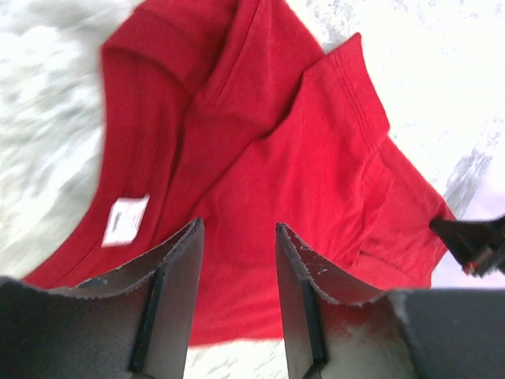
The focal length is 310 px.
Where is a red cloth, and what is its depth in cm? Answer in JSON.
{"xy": [248, 130], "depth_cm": 19.4}
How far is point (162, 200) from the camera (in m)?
0.18
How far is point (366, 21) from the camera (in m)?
0.23
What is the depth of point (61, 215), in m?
0.16
